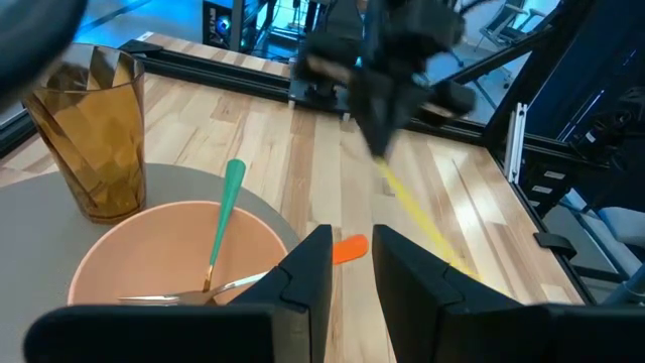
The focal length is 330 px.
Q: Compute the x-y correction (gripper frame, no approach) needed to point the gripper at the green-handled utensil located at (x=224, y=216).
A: Aligning the claw with the green-handled utensil located at (x=224, y=216) in the end effector's frame takes 0.100 m left and 0.069 m down.
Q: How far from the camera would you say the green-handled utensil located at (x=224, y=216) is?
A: The camera is separated from the green-handled utensil located at (x=224, y=216) by 0.288 m.
